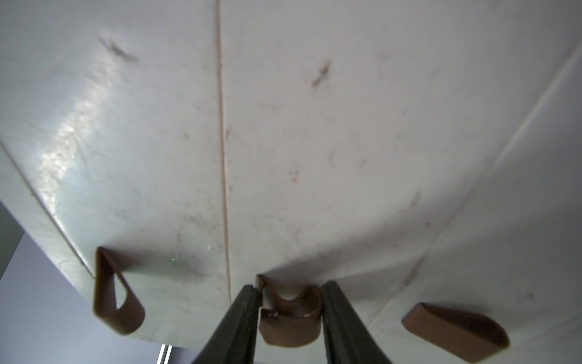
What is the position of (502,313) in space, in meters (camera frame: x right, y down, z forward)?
(0.094, 0.055, 0.089)

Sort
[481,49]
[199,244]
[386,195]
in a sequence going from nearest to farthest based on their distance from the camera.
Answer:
[481,49]
[386,195]
[199,244]

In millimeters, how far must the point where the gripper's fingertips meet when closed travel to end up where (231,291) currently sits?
33

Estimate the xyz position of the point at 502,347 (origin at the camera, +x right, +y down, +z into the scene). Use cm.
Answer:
(9.0, 6.6, 8.5)

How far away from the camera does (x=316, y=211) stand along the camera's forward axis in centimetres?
7.0

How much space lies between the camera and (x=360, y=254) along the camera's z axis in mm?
80

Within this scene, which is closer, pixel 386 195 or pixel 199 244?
pixel 386 195

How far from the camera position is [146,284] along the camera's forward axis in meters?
0.112

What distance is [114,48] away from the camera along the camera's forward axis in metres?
0.049

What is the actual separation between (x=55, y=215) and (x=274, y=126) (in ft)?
0.340

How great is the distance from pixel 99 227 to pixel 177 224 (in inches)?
1.50

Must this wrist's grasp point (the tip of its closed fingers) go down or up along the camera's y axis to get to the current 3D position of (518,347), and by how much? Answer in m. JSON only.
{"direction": "down", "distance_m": 0.029}

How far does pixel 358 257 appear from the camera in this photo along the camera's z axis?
0.267ft

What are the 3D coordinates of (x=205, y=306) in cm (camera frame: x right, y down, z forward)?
(-4.8, 7.0, 12.0)

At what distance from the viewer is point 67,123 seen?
60mm

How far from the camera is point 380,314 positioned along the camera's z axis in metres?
0.102

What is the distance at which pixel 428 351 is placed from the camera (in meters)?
0.118

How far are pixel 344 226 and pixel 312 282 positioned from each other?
0.117 ft

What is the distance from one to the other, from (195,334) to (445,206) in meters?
0.176

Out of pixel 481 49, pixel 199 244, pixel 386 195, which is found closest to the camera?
pixel 481 49

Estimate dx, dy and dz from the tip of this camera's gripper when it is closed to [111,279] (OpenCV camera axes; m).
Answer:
(-0.086, -0.005, 0.003)

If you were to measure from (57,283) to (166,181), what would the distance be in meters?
0.898

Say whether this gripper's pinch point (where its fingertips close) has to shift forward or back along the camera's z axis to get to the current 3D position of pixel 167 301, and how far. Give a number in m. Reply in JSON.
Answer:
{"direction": "forward", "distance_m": 0.026}

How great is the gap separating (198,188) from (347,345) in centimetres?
6.6

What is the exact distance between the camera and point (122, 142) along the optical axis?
0.062 metres

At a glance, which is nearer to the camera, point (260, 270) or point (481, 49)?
point (481, 49)

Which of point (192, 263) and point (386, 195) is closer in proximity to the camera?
point (386, 195)
